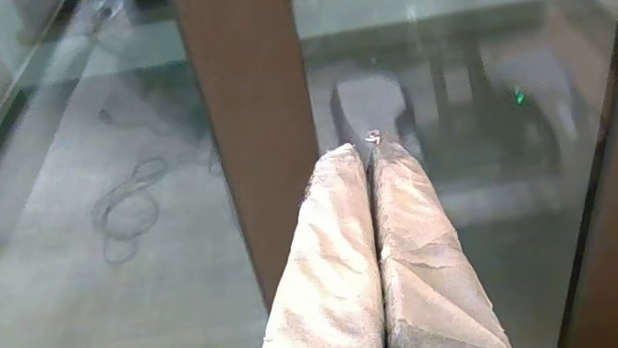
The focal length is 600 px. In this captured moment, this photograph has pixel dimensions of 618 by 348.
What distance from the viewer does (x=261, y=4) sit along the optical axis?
37.9cm

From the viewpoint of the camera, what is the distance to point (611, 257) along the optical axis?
0.733m

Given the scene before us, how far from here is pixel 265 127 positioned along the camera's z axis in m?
0.428

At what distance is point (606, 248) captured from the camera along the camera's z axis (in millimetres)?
721

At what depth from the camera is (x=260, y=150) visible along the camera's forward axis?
1.452 feet

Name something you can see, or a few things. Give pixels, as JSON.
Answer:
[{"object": "cable", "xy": [126, 198]}]

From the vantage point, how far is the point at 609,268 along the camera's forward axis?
75.4 centimetres

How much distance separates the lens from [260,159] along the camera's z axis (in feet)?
1.478
